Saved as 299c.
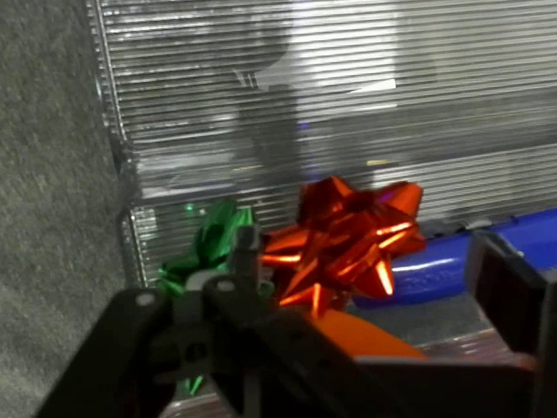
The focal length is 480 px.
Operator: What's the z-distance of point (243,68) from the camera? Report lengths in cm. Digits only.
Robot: 20.3
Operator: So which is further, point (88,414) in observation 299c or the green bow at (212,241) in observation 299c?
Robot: green bow at (212,241) in observation 299c
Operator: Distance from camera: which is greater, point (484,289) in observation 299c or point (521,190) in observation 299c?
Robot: point (521,190) in observation 299c
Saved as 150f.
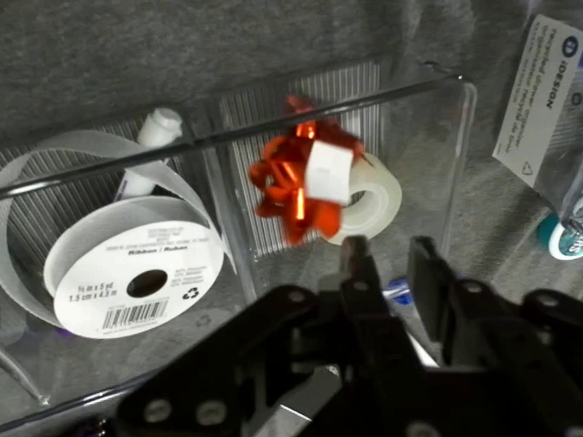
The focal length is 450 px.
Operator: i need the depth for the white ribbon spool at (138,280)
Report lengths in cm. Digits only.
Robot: 22.8
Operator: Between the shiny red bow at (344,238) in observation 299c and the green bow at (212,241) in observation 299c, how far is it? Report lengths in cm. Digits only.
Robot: 4.4
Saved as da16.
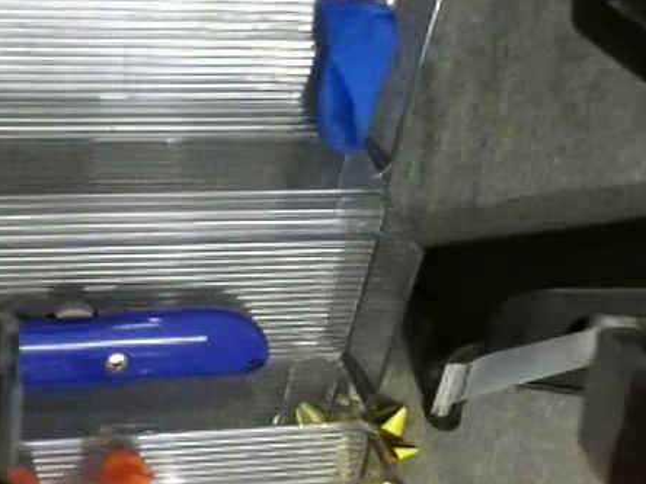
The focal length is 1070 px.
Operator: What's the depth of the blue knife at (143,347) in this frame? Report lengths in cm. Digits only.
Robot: 35.5
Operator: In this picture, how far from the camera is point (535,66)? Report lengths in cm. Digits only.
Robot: 41.7
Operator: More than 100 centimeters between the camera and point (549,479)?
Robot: nope
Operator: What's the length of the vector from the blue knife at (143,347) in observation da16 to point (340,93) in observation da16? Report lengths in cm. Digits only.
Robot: 11.0
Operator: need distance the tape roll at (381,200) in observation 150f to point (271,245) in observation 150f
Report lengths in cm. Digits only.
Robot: 7.3
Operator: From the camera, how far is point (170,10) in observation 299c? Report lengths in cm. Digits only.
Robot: 18.8
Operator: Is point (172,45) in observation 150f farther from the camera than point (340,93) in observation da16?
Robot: nope
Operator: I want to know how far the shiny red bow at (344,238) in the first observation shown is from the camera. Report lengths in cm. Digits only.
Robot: 15.8
